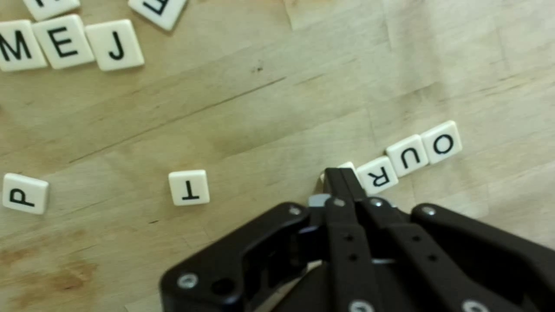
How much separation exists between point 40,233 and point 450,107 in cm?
22.7

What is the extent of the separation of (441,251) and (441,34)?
0.105 meters

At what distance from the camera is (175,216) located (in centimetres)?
17.5

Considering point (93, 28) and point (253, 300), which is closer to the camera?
point (253, 300)

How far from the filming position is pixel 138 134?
0.154 m

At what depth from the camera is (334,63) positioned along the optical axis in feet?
0.488

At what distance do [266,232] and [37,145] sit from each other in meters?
0.124

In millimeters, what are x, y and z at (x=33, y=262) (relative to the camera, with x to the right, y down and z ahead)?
(-139, 60, 180)

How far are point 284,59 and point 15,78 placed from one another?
11.8 cm

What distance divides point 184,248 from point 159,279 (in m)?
0.028

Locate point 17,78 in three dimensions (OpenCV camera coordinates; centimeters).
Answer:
(-11.4, -3.4, 13.9)

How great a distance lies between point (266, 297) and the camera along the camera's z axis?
109 mm

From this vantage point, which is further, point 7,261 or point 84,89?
point 7,261

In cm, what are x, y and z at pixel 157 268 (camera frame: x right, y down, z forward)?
(-7.2, 6.7, 18.9)

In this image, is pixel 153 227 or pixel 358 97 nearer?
pixel 358 97

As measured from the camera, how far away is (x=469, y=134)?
0.557ft

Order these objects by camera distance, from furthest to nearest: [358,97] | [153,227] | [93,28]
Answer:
[153,227]
[358,97]
[93,28]

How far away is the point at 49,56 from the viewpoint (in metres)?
0.133

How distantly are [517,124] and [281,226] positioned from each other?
0.479ft

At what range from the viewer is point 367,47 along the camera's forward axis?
5.78 inches

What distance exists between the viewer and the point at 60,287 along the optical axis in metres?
0.189

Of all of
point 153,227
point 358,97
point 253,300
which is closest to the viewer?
point 253,300

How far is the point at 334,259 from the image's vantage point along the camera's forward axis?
8.8 centimetres
